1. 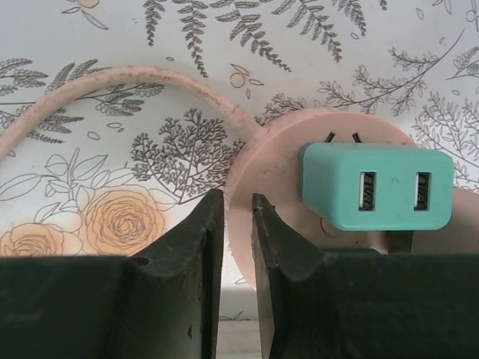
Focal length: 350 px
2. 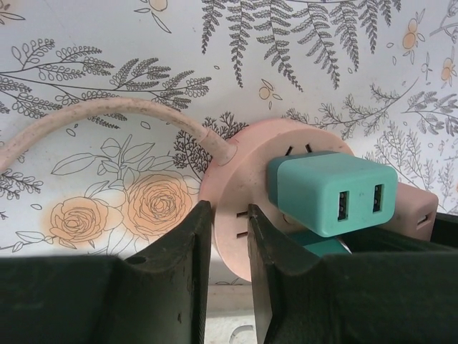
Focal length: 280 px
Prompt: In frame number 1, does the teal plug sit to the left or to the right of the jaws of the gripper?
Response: Right

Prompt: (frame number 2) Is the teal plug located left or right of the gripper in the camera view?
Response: Right

